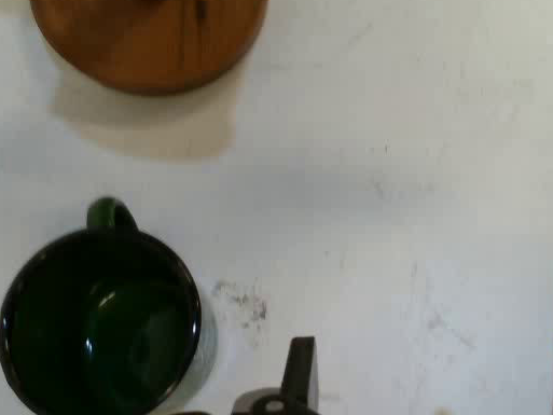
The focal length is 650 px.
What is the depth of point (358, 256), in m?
0.37
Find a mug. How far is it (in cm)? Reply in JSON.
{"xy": [98, 339], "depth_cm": 36.1}
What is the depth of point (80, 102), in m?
0.40
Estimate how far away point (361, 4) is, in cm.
41.2
